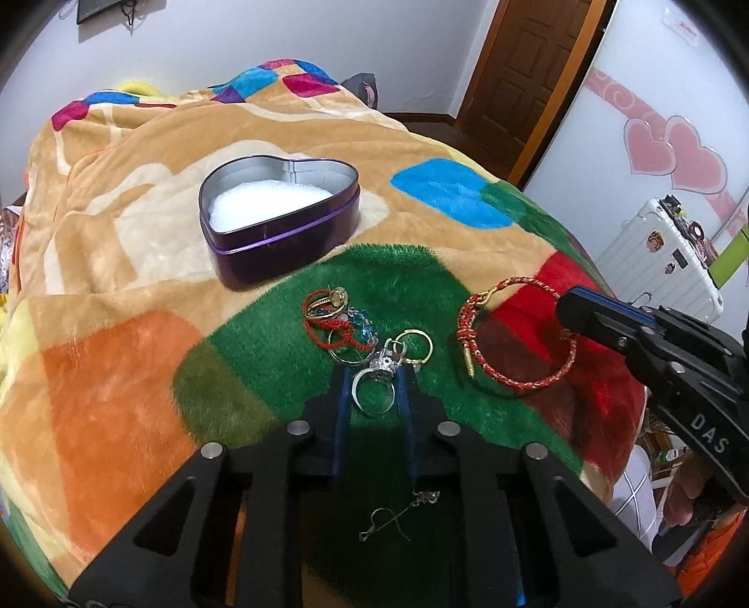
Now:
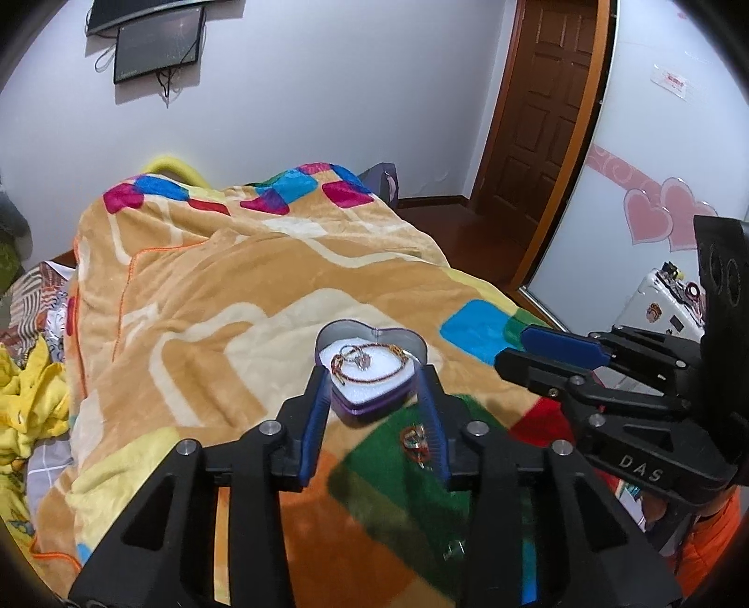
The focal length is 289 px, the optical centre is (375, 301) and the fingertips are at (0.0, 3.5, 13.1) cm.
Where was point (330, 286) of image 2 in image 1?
[254, 138]
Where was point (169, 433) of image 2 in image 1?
[24, 304]
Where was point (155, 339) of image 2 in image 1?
[59, 222]
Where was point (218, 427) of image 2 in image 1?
[75, 293]
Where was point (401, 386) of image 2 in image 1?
[312, 225]
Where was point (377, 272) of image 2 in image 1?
[317, 127]
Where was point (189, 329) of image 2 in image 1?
[90, 203]
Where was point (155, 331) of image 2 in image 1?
[63, 216]
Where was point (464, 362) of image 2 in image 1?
[420, 214]
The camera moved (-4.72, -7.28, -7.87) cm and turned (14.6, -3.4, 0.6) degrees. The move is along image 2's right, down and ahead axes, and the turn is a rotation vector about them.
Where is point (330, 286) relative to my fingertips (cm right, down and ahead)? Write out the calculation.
In image 1: (254, 138)
Lens distortion: too large to triangulate
Depth ≈ 33.6 cm
Right of the camera = (x - centre x) · depth / focal length = (330 - 375) · 33.6 / 289 = -5.2 cm
Down from the camera = (y - centre y) · depth / focal length = (286 - 301) · 33.6 / 289 = -1.7 cm
Offset = (right, down, depth) - fingertips = (-5.2, -1.7, 33.6) - (0.0, 3.5, 13.1) = (-5.2, -5.2, 20.5) cm
If I closed now, would that point be between the fingertips? no
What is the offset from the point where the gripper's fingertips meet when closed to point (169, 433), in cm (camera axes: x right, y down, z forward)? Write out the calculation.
In image 1: (24, 304)
Lens distortion: too large to triangulate
Depth ≈ 15.0 cm
Right of the camera ≈ -14.7 cm
Down from the camera ≈ 9.4 cm
Offset = (right, down, depth) - fingertips = (-14.7, 9.4, 15.0) - (0.0, 3.5, 13.1) = (-14.7, 5.9, 1.9) cm
If I closed now, would that point be between the fingertips? no
